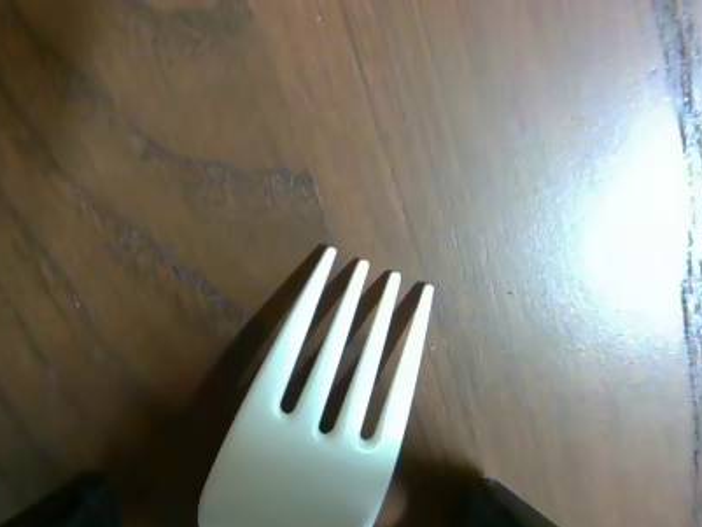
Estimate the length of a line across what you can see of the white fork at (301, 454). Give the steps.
Actual span ≈ 2.5 cm
Endpoints: (232, 428), (386, 487)
Apparent span = sqrt((386 - 232)^2 + (487 - 428)^2) = 165 px
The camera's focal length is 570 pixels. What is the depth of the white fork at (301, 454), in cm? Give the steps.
Depth = focal length * actual span / apparent span = 570 * 2.5 / 165 = 8.6 cm
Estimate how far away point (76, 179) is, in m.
0.083
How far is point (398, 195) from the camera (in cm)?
8.2
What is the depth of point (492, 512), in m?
0.085
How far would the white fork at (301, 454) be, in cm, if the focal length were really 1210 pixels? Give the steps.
Depth = focal length * actual span / apparent span = 1210 * 2.5 / 165 = 18.3 cm
